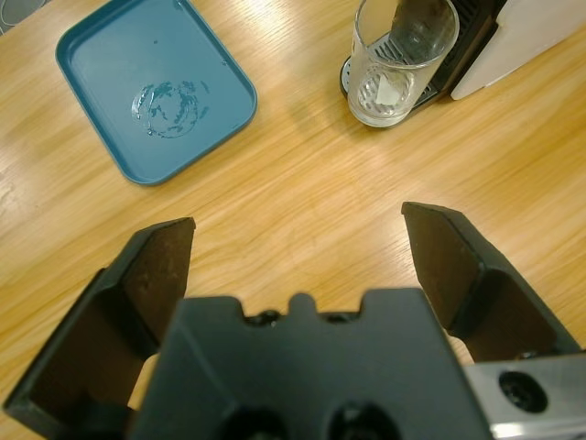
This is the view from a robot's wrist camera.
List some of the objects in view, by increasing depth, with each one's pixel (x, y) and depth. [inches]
black and white coffee machine: [496, 38], 8.0 in
clear drinking glass: [398, 46], 10.6 in
blue plastic tray: [157, 84], 12.3 in

